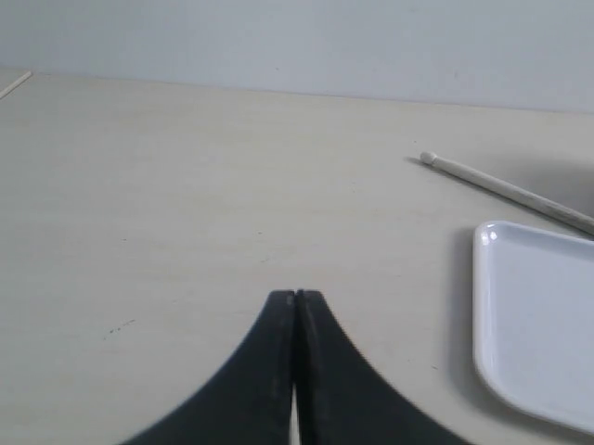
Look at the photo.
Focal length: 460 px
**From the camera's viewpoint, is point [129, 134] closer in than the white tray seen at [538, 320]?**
No

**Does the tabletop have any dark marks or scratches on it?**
Yes, a few small ones.

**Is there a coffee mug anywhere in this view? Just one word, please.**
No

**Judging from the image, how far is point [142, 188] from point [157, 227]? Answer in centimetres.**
6.4 centimeters

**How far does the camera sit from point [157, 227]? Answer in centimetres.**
39.6 centimeters

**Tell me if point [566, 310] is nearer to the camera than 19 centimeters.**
No

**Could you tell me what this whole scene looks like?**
A pale, mostly bare tabletop fills the view, with a plain light-coloured background behind it. On the right there is a shallow white tray with rounded corners, and a thin, light-coloured stick with a rounded tip lies behind it. A dark, pointed gripper shape pokes in from the bottom edge.

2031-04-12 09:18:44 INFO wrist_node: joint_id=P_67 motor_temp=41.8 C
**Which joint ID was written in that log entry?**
The log entry gives the joint ID as P_67.

